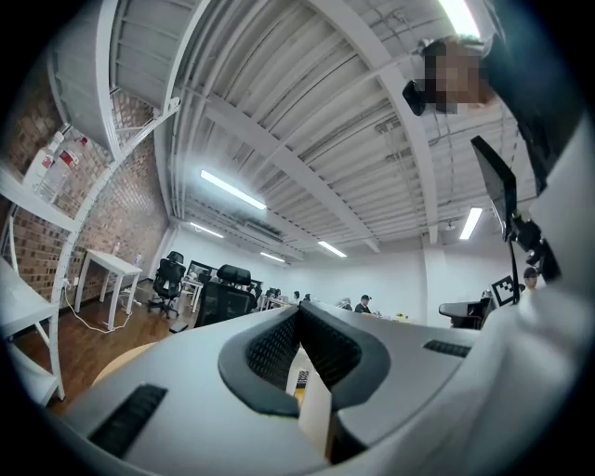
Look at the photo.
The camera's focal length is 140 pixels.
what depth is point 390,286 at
3.29 m

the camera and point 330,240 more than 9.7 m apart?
no

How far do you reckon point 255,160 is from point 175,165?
1.42 m

